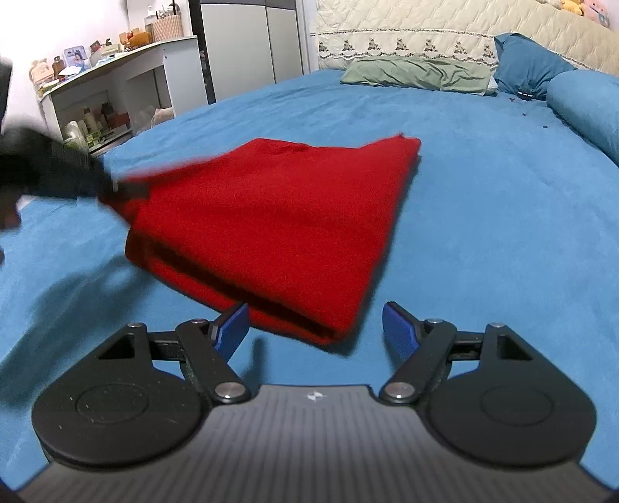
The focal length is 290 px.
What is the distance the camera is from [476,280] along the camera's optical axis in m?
0.191

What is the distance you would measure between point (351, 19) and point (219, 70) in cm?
78.2

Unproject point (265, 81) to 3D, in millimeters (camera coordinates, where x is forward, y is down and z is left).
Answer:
(1486, -974, 284)

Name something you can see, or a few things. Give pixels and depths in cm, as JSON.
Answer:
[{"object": "pillows", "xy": [418, 73], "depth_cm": 96.5}, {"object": "blue bedsheet", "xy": [483, 231], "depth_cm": 24.2}]

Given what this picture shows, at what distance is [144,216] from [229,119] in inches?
20.93

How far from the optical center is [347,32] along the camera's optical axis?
126.0 cm

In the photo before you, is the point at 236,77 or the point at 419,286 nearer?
the point at 419,286

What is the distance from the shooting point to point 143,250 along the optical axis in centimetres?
21.5

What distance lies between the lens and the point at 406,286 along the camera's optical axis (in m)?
0.193

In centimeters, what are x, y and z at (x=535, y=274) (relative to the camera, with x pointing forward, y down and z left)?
(18.8, 2.4, -18.6)

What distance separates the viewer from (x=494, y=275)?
193mm

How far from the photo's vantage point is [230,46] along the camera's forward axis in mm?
1147

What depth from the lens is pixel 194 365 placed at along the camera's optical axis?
0.221 feet

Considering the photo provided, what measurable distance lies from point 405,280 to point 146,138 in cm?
67.1

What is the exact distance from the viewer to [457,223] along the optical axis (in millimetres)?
255

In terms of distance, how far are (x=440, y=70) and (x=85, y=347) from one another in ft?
4.344

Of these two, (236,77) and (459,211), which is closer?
(459,211)

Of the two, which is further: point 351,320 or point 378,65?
point 378,65
